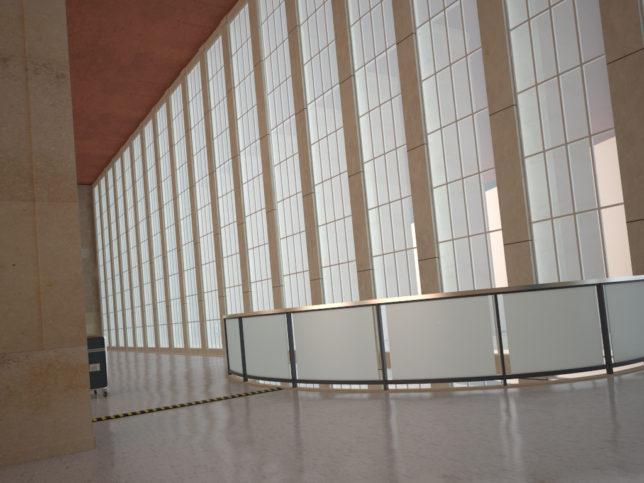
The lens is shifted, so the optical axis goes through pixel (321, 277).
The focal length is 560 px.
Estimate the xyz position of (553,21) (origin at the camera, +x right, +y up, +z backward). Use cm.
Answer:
(556, 615, -1336)

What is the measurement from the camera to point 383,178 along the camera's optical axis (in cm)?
1896

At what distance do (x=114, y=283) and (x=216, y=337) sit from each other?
81.9 ft

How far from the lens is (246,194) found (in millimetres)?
27994

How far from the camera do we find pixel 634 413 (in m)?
7.00

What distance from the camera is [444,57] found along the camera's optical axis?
1638 cm

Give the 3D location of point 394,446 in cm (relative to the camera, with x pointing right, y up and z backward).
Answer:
(84, -195, -646)

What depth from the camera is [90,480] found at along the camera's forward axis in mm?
6151

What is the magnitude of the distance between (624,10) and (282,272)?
16.6 metres

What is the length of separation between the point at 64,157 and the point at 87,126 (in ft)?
127

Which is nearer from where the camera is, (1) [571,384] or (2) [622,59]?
(1) [571,384]

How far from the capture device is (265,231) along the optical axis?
26505mm

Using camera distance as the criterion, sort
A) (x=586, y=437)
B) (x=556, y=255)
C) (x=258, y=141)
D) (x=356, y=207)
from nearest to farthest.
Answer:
(x=586, y=437) → (x=556, y=255) → (x=356, y=207) → (x=258, y=141)

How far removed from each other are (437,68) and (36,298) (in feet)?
43.7

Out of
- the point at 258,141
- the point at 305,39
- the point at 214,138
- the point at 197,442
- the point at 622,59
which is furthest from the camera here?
the point at 214,138

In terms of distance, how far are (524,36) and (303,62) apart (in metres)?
11.0

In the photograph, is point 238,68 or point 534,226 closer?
point 534,226

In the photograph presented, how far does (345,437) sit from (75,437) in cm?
378

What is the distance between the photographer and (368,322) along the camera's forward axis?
35.7 feet

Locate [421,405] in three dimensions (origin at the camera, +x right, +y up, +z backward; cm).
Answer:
(159, -203, -887)

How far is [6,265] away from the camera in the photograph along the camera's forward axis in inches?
296

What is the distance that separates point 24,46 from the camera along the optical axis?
791 centimetres

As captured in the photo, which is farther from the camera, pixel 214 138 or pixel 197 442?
pixel 214 138
